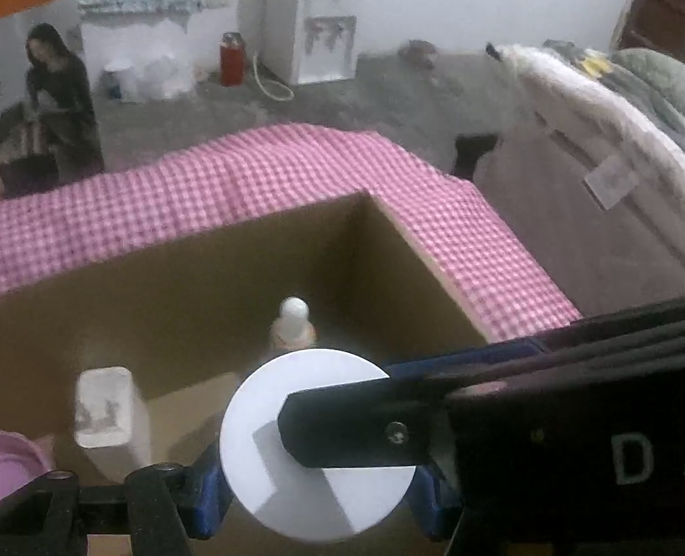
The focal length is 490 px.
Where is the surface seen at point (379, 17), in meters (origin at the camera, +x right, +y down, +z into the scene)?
(0.146, -0.978, 1.640)

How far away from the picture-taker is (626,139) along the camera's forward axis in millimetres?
465

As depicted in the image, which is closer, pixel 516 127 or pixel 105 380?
pixel 105 380

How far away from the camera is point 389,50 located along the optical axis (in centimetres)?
176.8

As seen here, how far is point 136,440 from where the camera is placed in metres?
0.204

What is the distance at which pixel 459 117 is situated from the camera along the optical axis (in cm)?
150.2

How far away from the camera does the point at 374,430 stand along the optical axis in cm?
8.7

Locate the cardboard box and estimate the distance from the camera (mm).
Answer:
(190,319), 226 mm

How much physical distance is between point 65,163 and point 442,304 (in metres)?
0.962

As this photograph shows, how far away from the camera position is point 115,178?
36.5 cm

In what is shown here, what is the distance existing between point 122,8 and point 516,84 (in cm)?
121.4

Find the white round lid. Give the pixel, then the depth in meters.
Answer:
[260, 445], 0.106 meters

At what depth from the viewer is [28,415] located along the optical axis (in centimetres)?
20.8

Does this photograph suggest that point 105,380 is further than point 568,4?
No

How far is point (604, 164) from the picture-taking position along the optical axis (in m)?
0.504

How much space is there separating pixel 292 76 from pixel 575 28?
5.435 ft

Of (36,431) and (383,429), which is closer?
(383,429)

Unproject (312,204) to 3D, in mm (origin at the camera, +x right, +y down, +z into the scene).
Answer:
(-13, -32, 213)

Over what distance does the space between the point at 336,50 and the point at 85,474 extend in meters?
1.506
